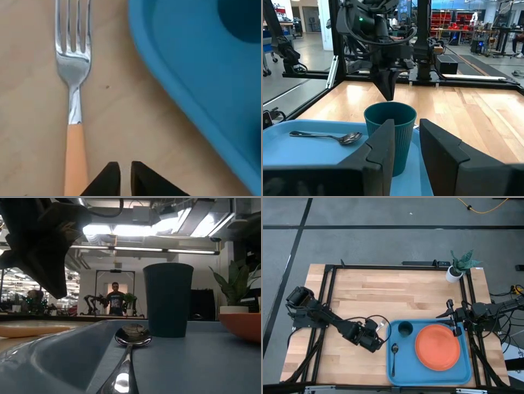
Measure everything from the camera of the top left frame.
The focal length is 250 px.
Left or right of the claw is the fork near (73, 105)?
left
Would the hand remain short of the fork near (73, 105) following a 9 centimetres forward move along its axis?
no
